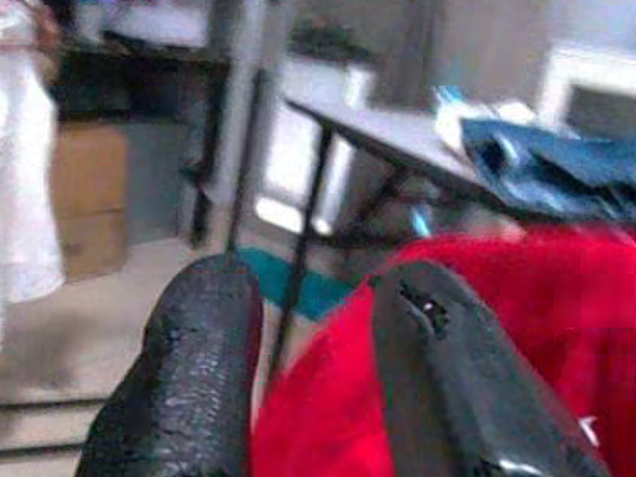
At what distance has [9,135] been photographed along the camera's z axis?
107.4 centimetres

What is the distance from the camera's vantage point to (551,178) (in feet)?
2.31

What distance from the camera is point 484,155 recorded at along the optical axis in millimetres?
754

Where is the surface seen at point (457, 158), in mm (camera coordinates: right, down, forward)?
(168, -97, 851)

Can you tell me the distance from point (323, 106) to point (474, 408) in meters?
1.03

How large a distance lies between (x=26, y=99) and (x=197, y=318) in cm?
113.6

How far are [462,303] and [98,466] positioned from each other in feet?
0.14

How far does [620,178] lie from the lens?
0.67 meters

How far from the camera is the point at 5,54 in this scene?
3.358ft

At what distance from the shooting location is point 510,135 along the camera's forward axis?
74.0 cm

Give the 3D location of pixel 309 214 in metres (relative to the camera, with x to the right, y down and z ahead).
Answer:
(-0.016, -0.040, 1.148)

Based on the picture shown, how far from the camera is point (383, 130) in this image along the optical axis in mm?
967

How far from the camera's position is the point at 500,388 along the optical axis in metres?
0.07

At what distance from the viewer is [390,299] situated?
8.8 centimetres

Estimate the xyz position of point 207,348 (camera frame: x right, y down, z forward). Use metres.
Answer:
(-0.012, 0.011, 0.070)

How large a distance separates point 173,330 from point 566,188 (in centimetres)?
67.8
